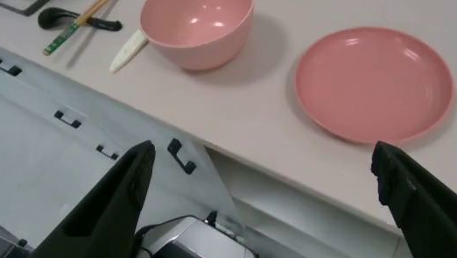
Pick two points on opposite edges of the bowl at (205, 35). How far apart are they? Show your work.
Real span ≈ 13.3 cm
Opposite edges: (145, 35), (248, 35)
Span in the image = 248 - 145 = 103 px
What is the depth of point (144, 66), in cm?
41.2
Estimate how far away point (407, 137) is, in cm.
29.2
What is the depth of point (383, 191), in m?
0.114
